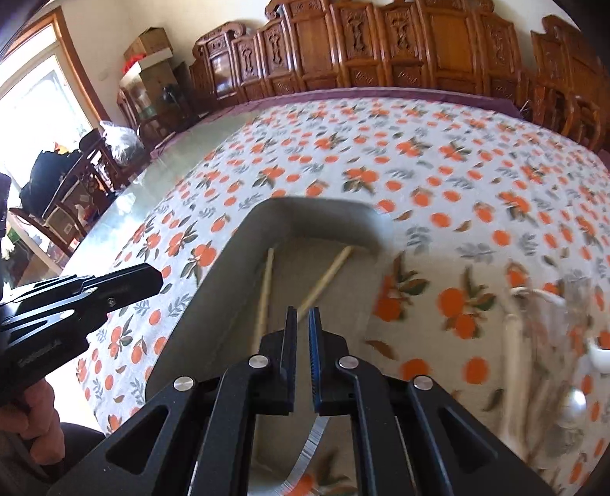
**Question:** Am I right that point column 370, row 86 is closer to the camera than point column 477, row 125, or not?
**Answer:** No.

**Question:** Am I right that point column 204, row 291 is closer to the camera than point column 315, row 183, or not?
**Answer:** Yes.

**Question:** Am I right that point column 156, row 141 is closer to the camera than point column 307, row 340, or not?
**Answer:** No.

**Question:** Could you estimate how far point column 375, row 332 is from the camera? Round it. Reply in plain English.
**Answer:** 17 centimeters, roughly.

